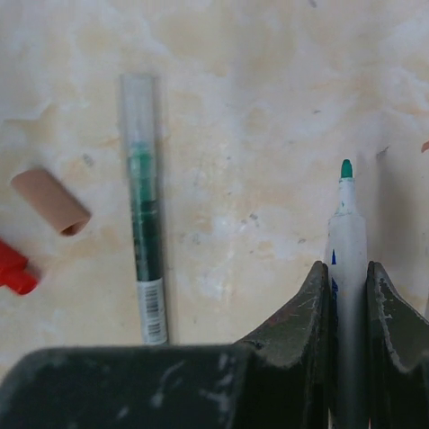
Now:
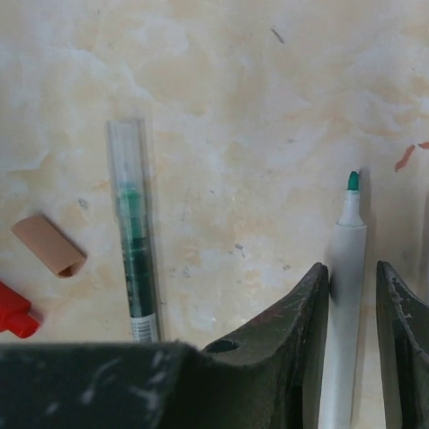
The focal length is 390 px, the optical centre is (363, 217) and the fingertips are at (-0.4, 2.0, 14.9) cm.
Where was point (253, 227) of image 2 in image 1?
[269, 197]
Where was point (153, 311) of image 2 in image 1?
[161, 276]
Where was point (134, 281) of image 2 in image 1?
[142, 244]
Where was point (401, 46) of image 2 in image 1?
out of view
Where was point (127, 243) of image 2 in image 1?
[136, 205]
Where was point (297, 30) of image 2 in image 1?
out of view
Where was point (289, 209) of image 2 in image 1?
[308, 181]
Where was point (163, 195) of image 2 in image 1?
[176, 158]
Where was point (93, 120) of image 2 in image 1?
[102, 72]
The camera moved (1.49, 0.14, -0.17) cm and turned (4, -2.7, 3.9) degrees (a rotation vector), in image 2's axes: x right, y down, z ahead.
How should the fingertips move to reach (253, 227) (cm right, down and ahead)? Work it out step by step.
Same point in image 1: (269, 197)
Lens distortion: small
Without the rotation = (269, 197) rotated by (-4, 2.7, -3.9) degrees = (288, 230)
Parallax in x = 288 - 253 = 35 px
Pixels from centre = 288 - 363 = -75 px
Depth = (focal length * move right - pixels from centre * move ahead) / parallax = (390 * 1.49 - (-75) * (-0.17)) / 35 = (581.1 - 12.75) / 35 = 568.35 / 35 = 16.2 cm
Right of the camera = (x - centre x) * depth / focal length = (253 - 363) * 16.2 / 390 = -4.6 cm
Down from the camera = (y - centre y) * depth / focal length = (227 - 217) * 16.2 / 390 = 0.4 cm
From the fingertips = (right, down, depth) - fingertips = (-4.6, 0.4, 16.2) - (-0.4, 2.0, 14.9) = (-4.2, -1.6, 1.3) cm
Between the fingers? no
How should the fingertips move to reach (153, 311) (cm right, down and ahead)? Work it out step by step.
Same point in image 1: (161, 276)
Lens distortion: small
Without the rotation = (161, 276) rotated by (-4, 2.7, -3.9) degrees = (186, 315)
Parallax in x = 186 - 153 = 33 px
Pixels from centre = 186 - 363 = -177 px
Depth = (focal length * move right - pixels from centre * move ahead) / parallax = (390 * 1.49 - (-177) * (-0.17)) / 33 = (581.1 - 30.09) / 33 = 551.01 / 33 = 16.7 cm
Right of the camera = (x - centre x) * depth / focal length = (153 - 363) * 16.7 / 390 = -9.0 cm
Down from the camera = (y - centre y) * depth / focal length = (311 - 217) * 16.7 / 390 = 4.0 cm
From the fingertips = (right, down, depth) - fingertips = (-9.0, 4.0, 16.7) - (-0.4, 2.0, 14.9) = (-8.6, 2.0, 1.8) cm
Between the fingers? no
